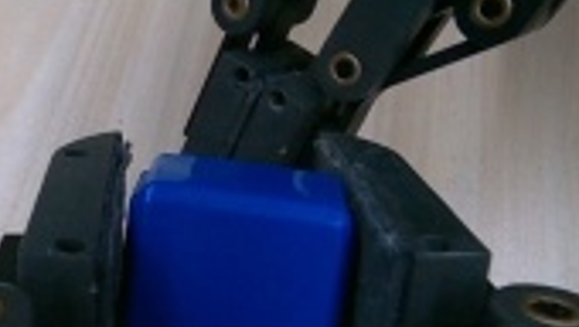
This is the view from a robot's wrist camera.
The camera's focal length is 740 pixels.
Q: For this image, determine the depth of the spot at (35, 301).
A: Looks like 2.7 in.
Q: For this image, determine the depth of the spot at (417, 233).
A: Looks like 2.9 in.
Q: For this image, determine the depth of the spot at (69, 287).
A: Looks like 2.7 in.
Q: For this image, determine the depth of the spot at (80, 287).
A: Looks like 2.7 in.
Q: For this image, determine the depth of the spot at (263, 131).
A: Looks like 4.9 in.
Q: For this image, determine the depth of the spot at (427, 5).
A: Looks like 4.3 in.
